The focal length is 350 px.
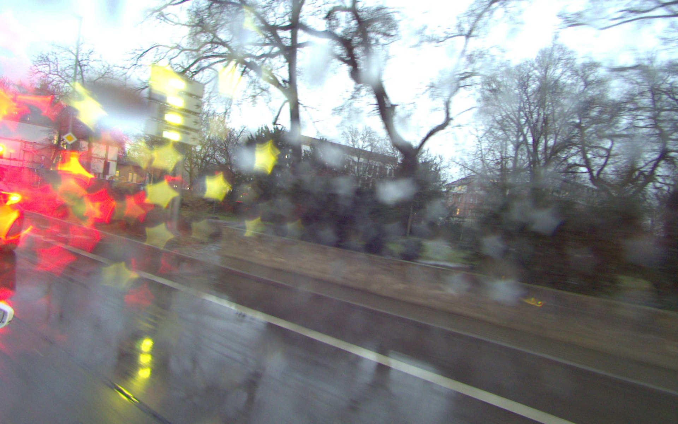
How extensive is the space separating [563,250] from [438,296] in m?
2.62

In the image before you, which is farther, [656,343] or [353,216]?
[353,216]

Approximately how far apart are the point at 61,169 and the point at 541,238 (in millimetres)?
19026

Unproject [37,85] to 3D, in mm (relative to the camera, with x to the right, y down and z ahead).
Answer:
(-12881, -5561, 14809)

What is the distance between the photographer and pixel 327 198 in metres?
9.39

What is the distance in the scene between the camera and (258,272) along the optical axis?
8649mm

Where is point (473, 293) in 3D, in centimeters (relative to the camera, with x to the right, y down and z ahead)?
(238, 123, 625)

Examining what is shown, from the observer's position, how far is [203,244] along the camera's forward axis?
11.4 metres

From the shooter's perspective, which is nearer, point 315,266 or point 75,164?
point 315,266

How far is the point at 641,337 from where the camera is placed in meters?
5.05

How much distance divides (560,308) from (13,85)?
2026 cm

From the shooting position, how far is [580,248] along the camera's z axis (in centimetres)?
662

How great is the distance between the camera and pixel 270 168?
30.5 meters

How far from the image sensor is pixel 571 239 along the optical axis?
6672 mm

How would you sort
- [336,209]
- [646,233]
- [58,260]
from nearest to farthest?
[646,233] → [58,260] → [336,209]

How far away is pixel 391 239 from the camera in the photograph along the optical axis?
9373mm

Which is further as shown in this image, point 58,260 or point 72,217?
point 72,217

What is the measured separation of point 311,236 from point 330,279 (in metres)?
2.14

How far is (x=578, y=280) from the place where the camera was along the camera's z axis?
6636 millimetres

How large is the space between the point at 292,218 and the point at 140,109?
6.22 meters

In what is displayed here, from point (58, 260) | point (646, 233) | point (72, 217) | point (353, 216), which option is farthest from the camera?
point (72, 217)

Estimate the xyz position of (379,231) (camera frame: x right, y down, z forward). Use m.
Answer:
(1.05, 0.26, 9.42)

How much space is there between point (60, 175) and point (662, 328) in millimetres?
20681
